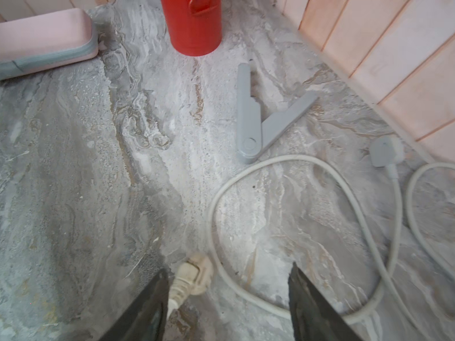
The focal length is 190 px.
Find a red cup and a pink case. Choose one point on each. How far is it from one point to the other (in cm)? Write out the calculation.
Red cup: pixel (193, 17), depth ≈ 27.5 cm
Pink case: pixel (55, 40), depth ≈ 28.8 cm
Difference in the image plane ≈ 21.1 cm
Depth difference = 28.8 - 27.5 = 1.3 cm
Distance = sqrt(difference in the image plane^2 + depth difference^2) = sqrt(21.1^2 + 1.3^2) = 21.1 cm
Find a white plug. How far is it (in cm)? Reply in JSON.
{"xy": [386, 147], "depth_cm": 24.3}
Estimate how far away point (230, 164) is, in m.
0.26
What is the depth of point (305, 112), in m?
0.29
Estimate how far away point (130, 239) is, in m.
0.23
